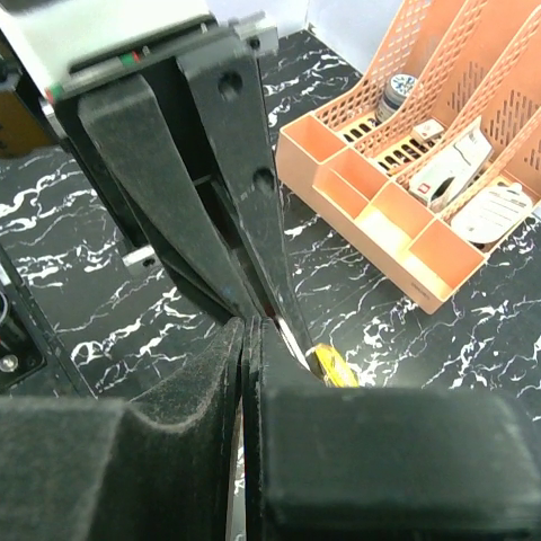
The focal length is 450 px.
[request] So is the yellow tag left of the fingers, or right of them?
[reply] right
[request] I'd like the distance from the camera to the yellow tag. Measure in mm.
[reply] roughly 162 millimetres
